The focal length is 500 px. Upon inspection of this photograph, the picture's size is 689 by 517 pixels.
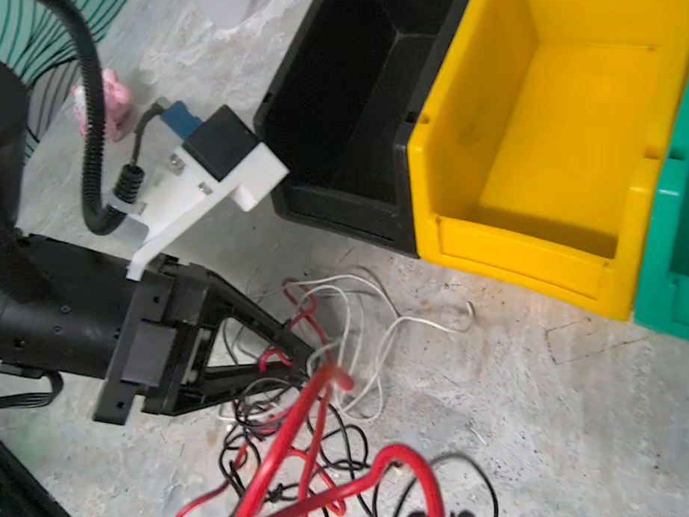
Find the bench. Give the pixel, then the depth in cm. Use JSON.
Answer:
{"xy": [672, 509], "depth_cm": 20.6}

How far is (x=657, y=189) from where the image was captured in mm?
181

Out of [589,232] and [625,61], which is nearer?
[589,232]

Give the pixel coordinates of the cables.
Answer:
(305, 430)

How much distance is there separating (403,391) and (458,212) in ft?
0.343

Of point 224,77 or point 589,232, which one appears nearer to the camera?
point 589,232

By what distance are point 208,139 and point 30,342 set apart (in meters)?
0.114

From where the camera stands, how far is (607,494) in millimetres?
222

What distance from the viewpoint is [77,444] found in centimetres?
43.7

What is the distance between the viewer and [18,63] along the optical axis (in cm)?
67.3

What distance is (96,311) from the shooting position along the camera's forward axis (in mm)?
255

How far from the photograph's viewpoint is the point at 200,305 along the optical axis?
0.253m

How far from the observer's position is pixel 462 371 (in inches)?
11.12

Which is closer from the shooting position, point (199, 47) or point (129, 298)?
point (129, 298)

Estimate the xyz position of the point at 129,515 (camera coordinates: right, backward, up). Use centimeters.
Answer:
(-14.2, -38.2, -16.5)

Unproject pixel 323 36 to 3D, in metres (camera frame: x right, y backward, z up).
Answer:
(-0.011, -0.348, 0.141)

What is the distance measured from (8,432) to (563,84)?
1.690ft

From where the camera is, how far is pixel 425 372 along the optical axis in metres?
0.295

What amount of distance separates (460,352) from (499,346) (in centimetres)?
2.3
